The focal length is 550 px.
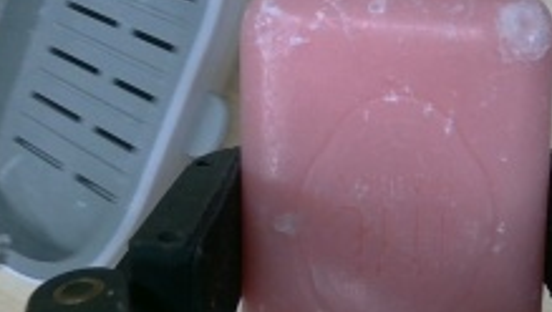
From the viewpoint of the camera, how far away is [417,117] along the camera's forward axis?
83mm

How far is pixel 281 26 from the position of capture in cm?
8.5

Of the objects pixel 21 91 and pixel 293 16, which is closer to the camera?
pixel 293 16

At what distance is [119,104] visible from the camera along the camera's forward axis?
0.583ft

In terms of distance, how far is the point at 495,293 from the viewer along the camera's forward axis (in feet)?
0.276

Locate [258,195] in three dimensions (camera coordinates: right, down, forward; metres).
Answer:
(-0.002, 0.006, 0.090)

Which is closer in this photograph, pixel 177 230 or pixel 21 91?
pixel 177 230

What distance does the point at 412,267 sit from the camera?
0.281 ft

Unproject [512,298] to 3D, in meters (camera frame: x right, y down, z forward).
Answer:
(0.038, 0.023, 0.084)

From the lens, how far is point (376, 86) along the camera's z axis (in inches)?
3.29

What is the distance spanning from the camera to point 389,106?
0.274 feet

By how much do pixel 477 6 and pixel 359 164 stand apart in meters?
0.031

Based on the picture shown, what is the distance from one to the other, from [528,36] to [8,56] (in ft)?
0.565

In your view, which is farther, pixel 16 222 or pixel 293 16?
pixel 16 222

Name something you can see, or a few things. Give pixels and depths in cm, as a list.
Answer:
- grey soap dish (81, 66): 18.5 cm
- pink soap bar (391, 212): 8.5 cm

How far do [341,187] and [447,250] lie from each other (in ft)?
0.064

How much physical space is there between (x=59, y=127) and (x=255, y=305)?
119mm

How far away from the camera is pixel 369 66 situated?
0.274 ft
